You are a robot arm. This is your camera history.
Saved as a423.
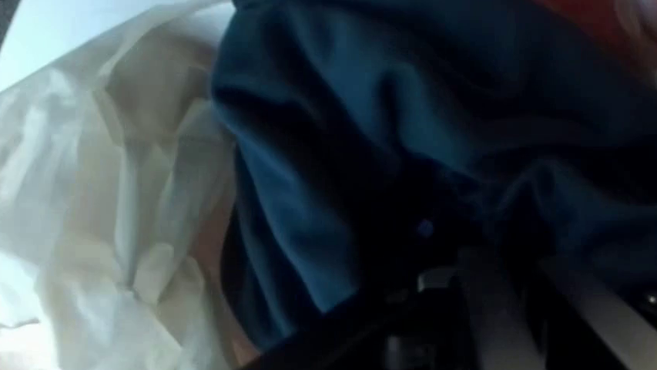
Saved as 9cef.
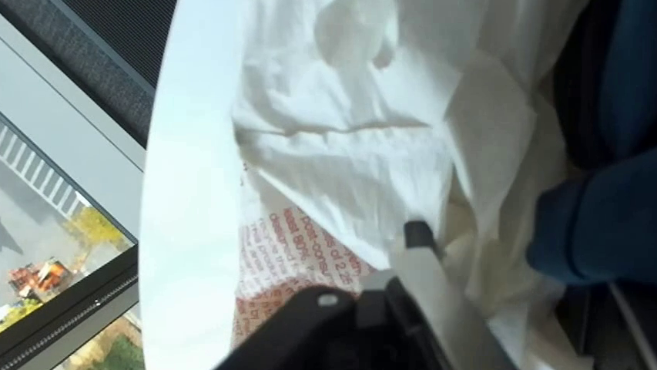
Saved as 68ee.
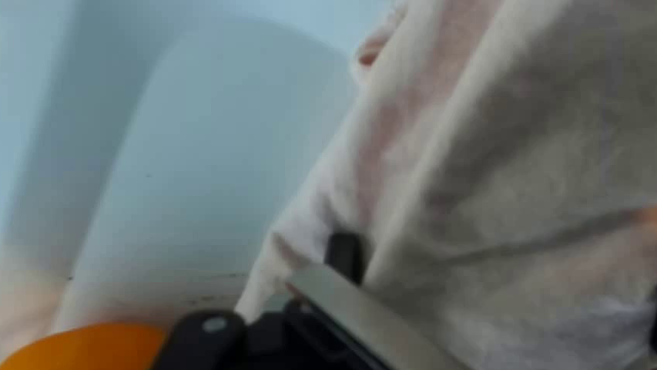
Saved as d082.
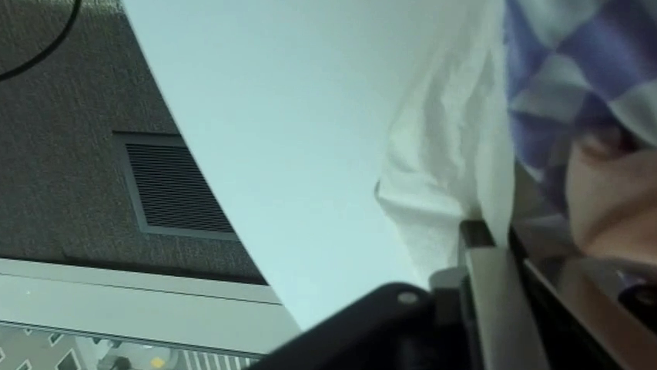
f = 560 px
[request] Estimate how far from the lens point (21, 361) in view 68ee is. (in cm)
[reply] Its depth is about 16.0 cm.
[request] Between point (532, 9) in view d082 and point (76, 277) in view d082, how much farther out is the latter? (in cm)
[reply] 133.7 cm more distance.
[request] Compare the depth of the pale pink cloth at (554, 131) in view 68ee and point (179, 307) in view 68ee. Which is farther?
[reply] Point (179, 307) in view 68ee is more distant.
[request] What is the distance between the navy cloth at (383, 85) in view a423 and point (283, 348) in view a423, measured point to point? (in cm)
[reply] Around 6.7 cm, point to point.
